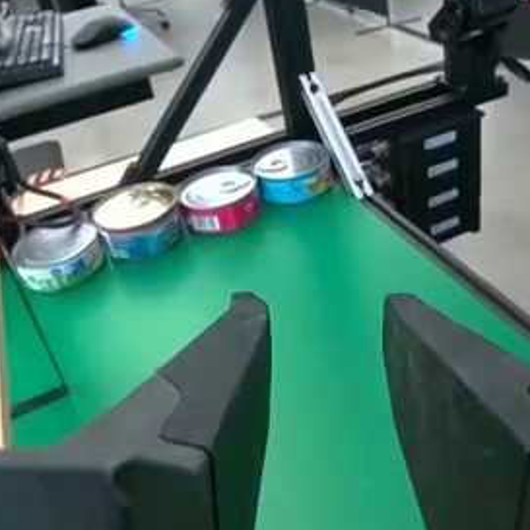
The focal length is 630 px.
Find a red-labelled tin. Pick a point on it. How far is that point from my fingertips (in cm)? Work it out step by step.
Where the fingertips would meet: pixel (329, 320), depth ≈ 11.0 cm
Red-labelled tin: pixel (220, 202), depth ≈ 62.9 cm
Ahead = object depth − fingertip depth = 62.9 − 11.0 = 51.9 cm
Right of the fingertips ≈ -6.1 cm
Down from the fingertips ≈ -2.6 cm
Total distance = √(ahead² + right² + down²) = √(51.9² + (-6.1)² + (-2.6)²) = 52.3 cm
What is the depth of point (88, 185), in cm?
75.0
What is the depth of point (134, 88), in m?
0.997
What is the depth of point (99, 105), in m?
0.984
